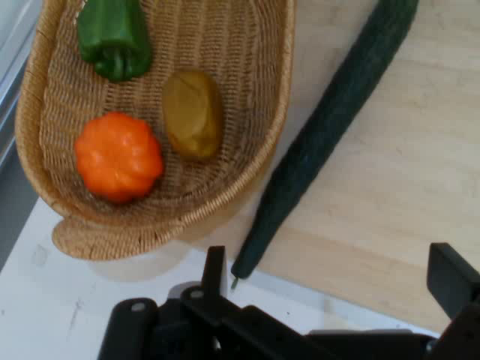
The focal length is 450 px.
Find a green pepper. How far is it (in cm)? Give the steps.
Location: (112, 37)
Opposite edges: (78, 41), (149, 41)
Apparent size = 149 − 78 = 71 px
True size ≈ 7.1 cm
Distance from the camera = focal length × true size ÷ apparent size = 450 × 7.1 ÷ 71 = 45.0 cm
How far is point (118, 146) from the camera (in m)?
0.413
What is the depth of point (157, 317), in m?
0.123
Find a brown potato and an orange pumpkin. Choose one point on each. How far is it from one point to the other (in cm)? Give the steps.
Brown potato: pixel (193, 113), depth ≈ 40.8 cm
Orange pumpkin: pixel (119, 156), depth ≈ 41.3 cm
Difference in the image plane ≈ 7.7 cm
Depth difference = 41.3 − 40.8 = 0.5 cm
Straight-line distance = √(difference in the image plane² + depth difference²) = √(7.7² + 0.5²) = 7.7 cm
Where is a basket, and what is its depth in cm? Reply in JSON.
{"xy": [265, 156], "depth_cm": 37.0}
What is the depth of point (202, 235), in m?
0.451
